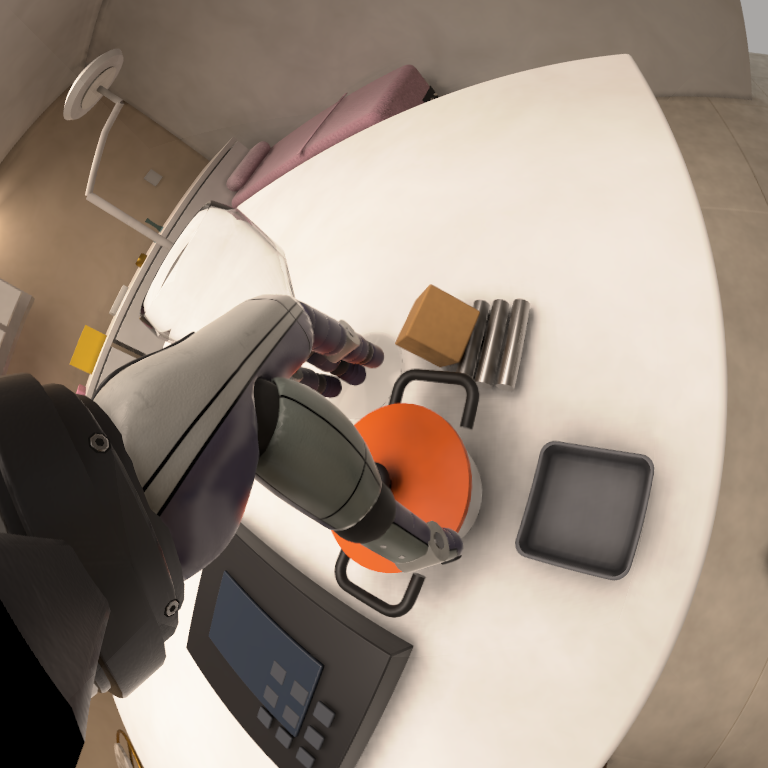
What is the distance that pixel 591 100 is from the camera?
326 millimetres

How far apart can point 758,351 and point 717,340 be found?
92.5cm

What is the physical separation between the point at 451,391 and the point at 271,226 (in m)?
0.728

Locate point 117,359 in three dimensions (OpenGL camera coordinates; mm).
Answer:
(-1612, 148, -1673)

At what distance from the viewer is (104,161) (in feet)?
6.195

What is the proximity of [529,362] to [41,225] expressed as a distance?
3.421 m

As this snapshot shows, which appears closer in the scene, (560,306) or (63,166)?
(560,306)

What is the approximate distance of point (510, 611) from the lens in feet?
0.675

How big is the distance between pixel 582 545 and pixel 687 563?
0.081 meters

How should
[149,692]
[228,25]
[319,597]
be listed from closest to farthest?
[319,597] < [149,692] < [228,25]

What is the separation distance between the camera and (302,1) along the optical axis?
1066 mm

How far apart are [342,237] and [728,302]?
1140mm

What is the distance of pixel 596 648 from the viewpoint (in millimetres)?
157

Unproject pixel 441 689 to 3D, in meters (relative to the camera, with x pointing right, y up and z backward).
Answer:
(0.047, -0.247, -0.203)

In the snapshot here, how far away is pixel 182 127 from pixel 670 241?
12.019ft

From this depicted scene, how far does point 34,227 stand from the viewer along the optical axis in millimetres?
1565

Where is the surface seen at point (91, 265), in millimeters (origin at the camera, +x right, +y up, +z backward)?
(-2422, 981, -2046)

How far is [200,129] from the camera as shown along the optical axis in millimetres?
2234

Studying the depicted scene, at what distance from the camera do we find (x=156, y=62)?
144.9 cm

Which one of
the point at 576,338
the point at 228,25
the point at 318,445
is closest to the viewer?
the point at 318,445

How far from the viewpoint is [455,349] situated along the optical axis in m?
0.279

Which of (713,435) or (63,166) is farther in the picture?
(63,166)
